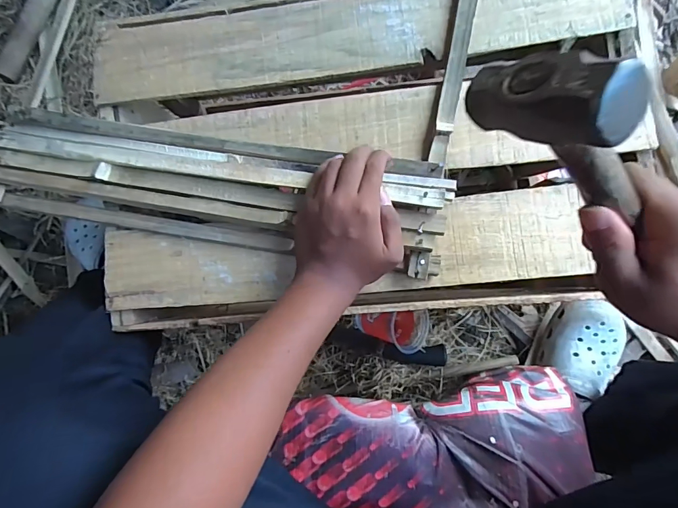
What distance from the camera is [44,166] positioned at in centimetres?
44.7

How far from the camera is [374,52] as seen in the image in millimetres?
441

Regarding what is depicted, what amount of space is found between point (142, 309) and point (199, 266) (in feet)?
0.292

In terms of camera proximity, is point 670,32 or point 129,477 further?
point 670,32

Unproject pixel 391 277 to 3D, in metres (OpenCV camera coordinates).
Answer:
(0.055, 0.025, 0.430)

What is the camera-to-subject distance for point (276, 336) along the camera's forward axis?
0.331 metres

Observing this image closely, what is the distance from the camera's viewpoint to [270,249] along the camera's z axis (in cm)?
43.3

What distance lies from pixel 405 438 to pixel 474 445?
8.1 centimetres

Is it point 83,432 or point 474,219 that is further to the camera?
point 474,219

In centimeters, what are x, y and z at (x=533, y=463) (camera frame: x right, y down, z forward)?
(22.2, 24.1, 47.0)

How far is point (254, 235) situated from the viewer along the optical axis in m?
0.428

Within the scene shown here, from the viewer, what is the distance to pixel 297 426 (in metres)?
0.485

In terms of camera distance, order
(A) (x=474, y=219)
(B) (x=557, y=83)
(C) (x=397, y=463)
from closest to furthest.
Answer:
(B) (x=557, y=83), (A) (x=474, y=219), (C) (x=397, y=463)

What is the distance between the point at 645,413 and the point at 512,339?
0.818 ft

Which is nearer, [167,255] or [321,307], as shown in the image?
[321,307]

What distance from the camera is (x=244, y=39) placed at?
45.7cm

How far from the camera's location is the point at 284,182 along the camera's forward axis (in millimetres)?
416

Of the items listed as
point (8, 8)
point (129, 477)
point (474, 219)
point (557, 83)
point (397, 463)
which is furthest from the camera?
point (8, 8)

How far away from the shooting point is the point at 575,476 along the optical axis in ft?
1.555

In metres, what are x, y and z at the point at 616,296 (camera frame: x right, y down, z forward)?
(0.178, 0.027, 0.265)

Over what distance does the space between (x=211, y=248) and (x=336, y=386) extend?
1.217 feet

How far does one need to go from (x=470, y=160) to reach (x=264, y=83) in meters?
0.242

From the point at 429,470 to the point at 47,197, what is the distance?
1.790 feet
